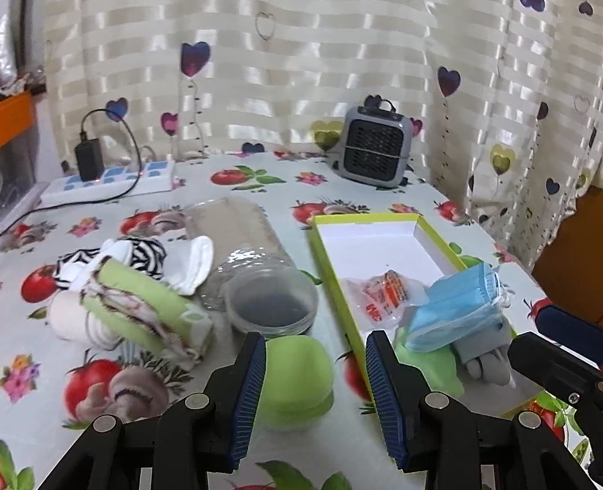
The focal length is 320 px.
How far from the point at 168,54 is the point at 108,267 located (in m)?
0.433

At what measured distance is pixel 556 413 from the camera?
0.198 metres

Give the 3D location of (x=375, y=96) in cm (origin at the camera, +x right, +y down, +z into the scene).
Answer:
(15.0, -30.8, 59.3)

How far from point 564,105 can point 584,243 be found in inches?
16.96

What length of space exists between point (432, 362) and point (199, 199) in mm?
392

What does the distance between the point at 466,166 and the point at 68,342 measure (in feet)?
2.399

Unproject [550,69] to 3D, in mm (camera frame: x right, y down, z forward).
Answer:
(670, -494, 567)

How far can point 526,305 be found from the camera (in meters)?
0.323

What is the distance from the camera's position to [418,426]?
6.8 cm

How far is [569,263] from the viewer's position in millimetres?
755

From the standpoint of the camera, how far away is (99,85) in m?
0.445

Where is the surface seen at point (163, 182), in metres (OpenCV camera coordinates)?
(-0.224, -0.102, 0.476)

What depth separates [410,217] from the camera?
1.341ft

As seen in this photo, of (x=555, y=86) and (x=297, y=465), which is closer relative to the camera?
(x=297, y=465)

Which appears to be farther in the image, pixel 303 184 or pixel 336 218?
pixel 303 184

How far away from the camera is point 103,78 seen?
440 mm

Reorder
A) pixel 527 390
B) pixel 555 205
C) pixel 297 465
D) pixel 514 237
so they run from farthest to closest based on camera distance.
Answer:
pixel 514 237, pixel 555 205, pixel 527 390, pixel 297 465

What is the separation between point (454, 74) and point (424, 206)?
30.5 cm

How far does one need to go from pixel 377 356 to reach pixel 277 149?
1.951 feet

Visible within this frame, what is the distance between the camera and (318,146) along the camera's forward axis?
25.62 inches

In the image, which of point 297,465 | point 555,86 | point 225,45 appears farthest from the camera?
point 555,86

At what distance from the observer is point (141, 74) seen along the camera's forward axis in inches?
18.21

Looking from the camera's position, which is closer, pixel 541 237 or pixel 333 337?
pixel 333 337
